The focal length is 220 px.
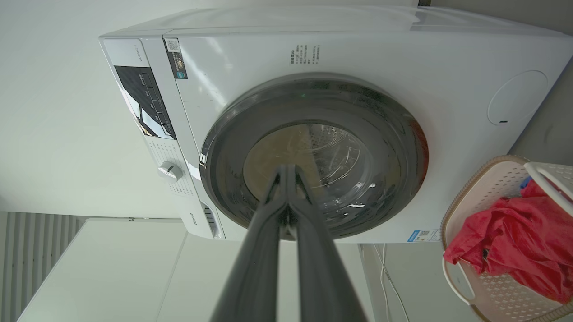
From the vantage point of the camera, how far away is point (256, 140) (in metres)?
0.438

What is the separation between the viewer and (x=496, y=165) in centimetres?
39.9

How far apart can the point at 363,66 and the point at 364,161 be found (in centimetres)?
22.2

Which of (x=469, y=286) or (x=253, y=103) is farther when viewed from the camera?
(x=469, y=286)

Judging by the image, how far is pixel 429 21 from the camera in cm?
41.0

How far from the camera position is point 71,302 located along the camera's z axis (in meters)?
1.150

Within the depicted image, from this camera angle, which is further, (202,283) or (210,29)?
(202,283)

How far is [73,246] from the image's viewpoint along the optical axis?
4.660ft

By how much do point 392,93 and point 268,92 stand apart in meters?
0.222

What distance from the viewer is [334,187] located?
0.608 metres

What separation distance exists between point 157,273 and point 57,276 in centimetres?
61.3

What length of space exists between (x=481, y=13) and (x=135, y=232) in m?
2.024

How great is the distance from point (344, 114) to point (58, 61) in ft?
3.955

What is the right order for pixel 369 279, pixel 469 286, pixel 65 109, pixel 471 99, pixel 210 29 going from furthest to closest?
1. pixel 369 279
2. pixel 65 109
3. pixel 469 286
4. pixel 471 99
5. pixel 210 29

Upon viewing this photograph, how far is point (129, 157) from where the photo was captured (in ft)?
4.017

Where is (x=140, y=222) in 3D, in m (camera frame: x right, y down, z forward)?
(-1.052, 0.440, 1.586)

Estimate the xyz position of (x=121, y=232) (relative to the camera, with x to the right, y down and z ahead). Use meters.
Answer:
(-1.146, 0.498, 1.514)

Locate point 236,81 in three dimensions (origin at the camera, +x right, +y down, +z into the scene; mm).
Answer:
(-87, -136, 384)

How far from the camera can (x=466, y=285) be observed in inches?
18.43

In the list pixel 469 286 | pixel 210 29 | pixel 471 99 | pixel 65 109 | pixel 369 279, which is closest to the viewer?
pixel 210 29

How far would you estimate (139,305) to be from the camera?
1.153 meters

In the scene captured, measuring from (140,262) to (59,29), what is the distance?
1.253 metres

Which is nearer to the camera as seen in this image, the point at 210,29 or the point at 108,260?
the point at 210,29
